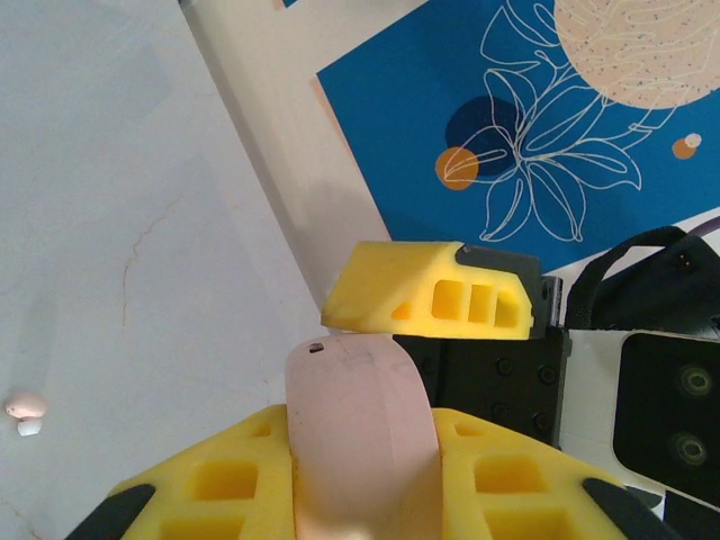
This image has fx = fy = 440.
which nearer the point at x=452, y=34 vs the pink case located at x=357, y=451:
The pink case located at x=357, y=451
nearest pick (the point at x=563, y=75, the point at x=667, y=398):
The point at x=667, y=398
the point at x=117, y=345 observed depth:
35.0 centimeters
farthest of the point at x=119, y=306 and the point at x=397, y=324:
The point at x=119, y=306
